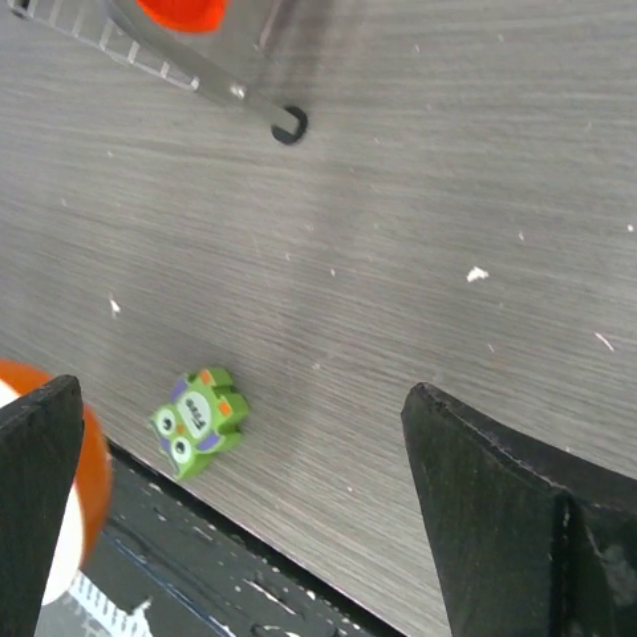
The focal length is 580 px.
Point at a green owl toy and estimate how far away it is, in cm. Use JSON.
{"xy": [195, 424], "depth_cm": 37.3}
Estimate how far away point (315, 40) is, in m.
0.353
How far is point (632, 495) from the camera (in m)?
0.075
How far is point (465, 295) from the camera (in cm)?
29.0
